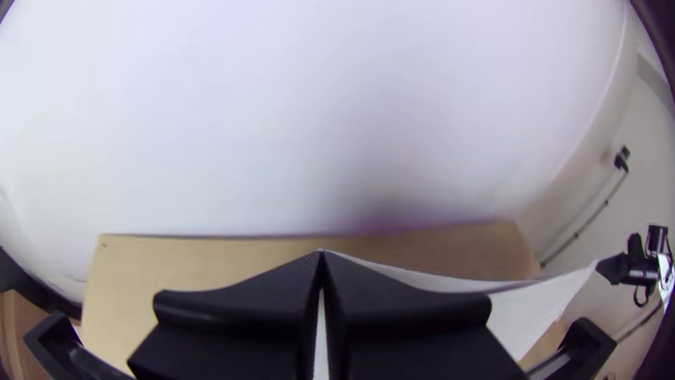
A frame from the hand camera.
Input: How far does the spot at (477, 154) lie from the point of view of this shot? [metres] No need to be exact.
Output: It's 0.43 metres away.
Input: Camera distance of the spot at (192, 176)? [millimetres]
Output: Somewhere near 315 millimetres.
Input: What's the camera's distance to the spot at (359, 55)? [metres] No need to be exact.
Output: About 0.24 metres.
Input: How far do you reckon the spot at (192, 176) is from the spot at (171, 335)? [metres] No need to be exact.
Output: Estimated: 0.33 metres.
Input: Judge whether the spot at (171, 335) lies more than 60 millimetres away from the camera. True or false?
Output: False.
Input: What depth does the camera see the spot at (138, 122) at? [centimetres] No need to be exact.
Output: Approximately 23 centimetres.
